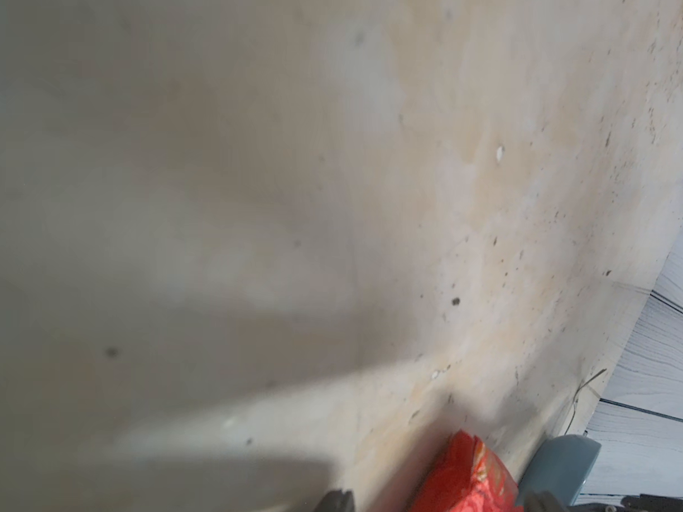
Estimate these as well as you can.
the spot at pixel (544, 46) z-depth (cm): 8.8
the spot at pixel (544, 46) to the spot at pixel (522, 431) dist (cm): 22.5
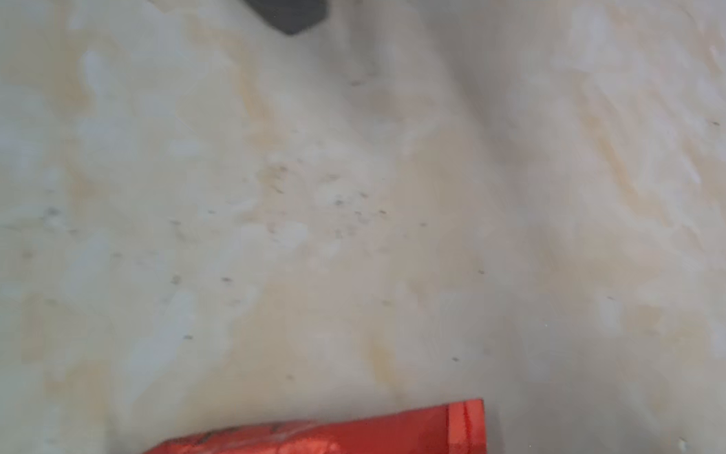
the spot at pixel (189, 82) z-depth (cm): 16.2
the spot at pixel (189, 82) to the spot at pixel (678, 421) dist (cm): 19.2
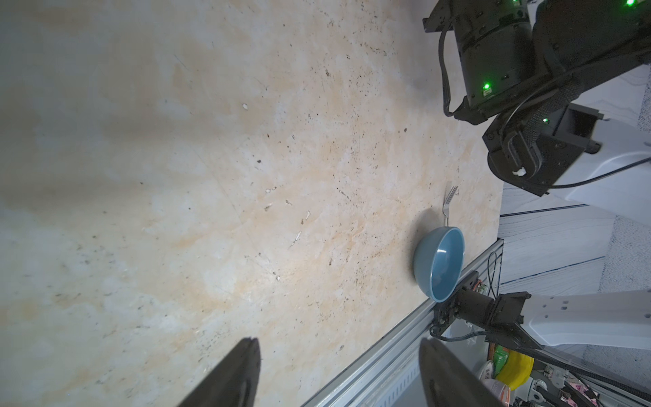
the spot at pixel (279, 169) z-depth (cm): 20.3
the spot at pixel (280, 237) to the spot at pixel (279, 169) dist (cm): 5.9
